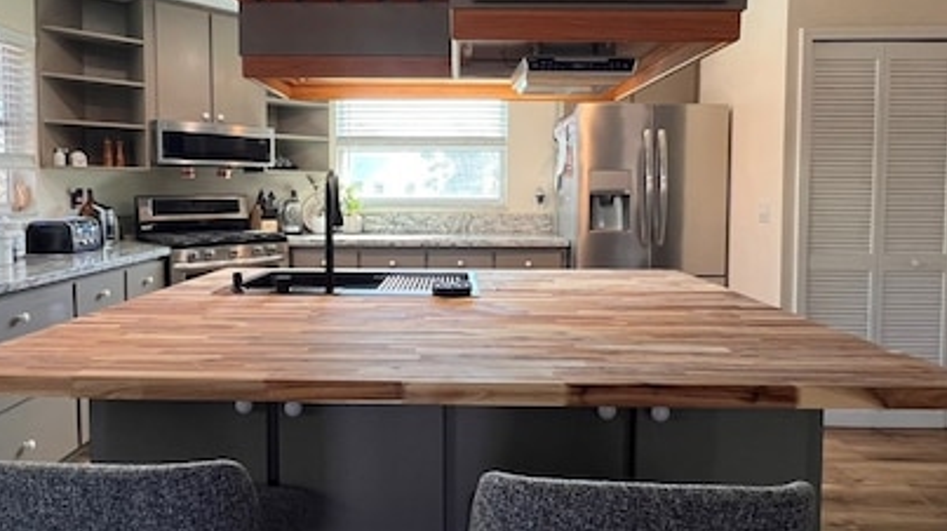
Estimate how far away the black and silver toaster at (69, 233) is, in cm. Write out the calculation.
Opposite edges: (25, 238), (103, 233)
Real span: about 39.0 cm
Apparent span = sqrt((103 - 25)^2 + (238 - 233)^2) = 78 px
Focal length: about 690 px
Depth = focal length * real span / apparent span = 690 * 39.0 / 78 = 345.0 cm
